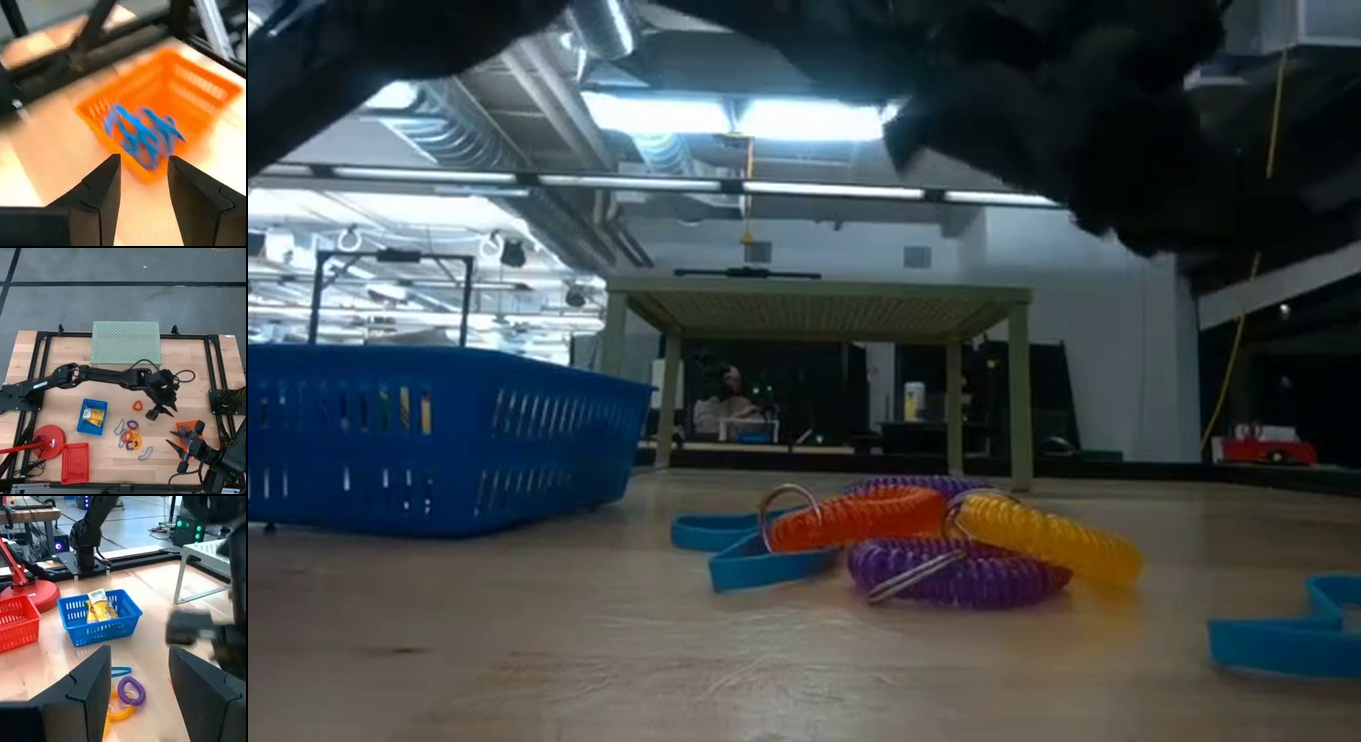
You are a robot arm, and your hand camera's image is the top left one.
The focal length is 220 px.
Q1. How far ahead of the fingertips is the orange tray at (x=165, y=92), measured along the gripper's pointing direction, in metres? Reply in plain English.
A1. Along the gripper's pointing direction, the orange tray at (x=165, y=92) lies ahead of the fingertips by 0.191 m.

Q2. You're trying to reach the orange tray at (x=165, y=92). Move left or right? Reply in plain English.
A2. Measured against the claw, the orange tray at (x=165, y=92) lies right.

